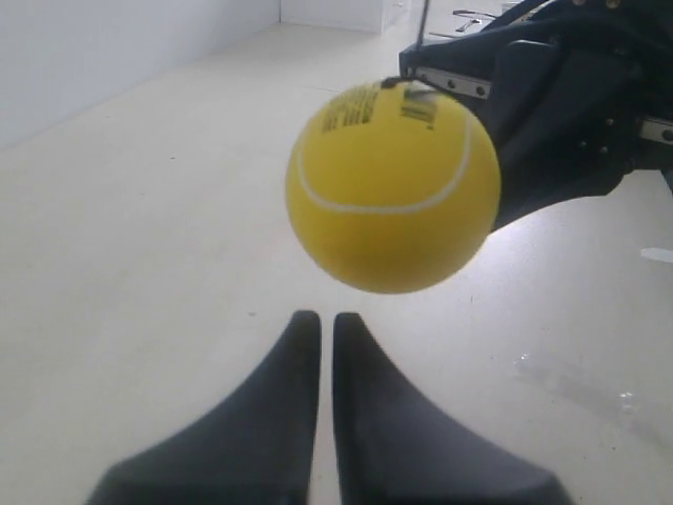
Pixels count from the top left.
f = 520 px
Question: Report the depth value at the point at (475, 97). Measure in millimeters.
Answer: 237 millimeters.

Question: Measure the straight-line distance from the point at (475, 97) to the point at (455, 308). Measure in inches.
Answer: 7.5 inches.

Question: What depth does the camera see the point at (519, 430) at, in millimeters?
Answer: 299 millimeters.

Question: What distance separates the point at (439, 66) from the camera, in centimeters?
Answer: 24.4 centimeters.

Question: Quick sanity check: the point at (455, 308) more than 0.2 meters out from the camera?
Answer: Yes.

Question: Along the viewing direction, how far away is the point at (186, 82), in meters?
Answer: 0.799 meters.

